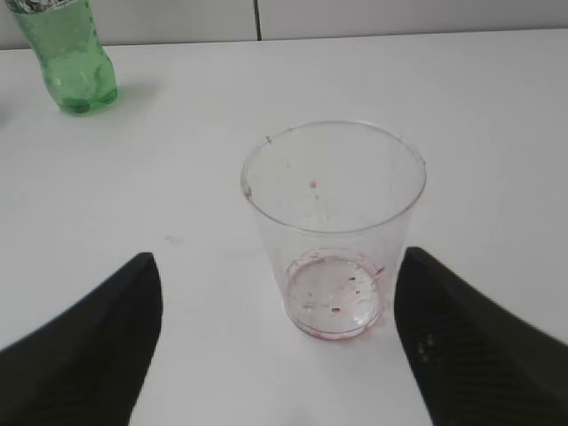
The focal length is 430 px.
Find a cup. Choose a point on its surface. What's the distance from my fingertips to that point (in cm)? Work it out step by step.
Where the fingertips would meet: pixel (281, 288), depth ~ 12.1 cm
Cup: pixel (332, 188), depth ~ 22.7 cm
Ahead = object depth - fingertip depth = 22.7 - 12.1 = 10.6 cm
Right of the fingertips ~ 2.5 cm
Down from the fingertips ~ -3.0 cm
Straight-line distance = sqrt(ahead**2 + right**2 + down**2) = sqrt(10.6**2 + 2.5**2 + (-3.0)**2) = 11.3 cm
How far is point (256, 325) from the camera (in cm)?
22.6
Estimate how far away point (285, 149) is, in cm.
19.9
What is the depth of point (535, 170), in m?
0.29
